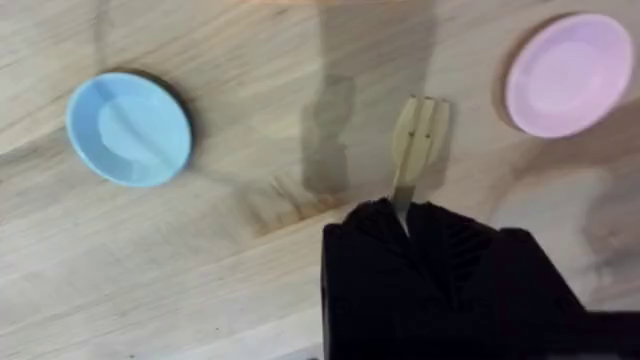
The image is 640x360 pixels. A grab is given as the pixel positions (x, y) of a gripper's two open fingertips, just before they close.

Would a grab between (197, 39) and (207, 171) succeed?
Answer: No

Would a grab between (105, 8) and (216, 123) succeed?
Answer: No

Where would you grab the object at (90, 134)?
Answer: [[80, 74], [182, 177]]

